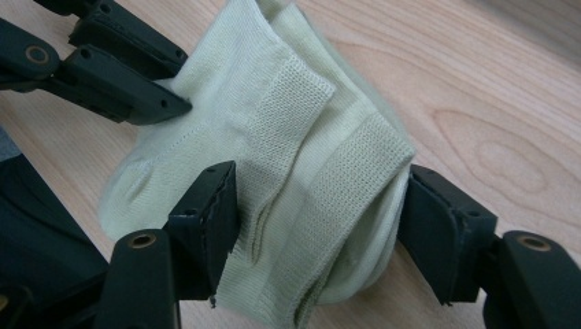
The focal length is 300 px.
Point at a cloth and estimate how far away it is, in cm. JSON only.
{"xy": [289, 115], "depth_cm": 8.5}
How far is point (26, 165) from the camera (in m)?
0.223
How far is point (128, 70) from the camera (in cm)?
10.1
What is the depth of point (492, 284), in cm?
6.3
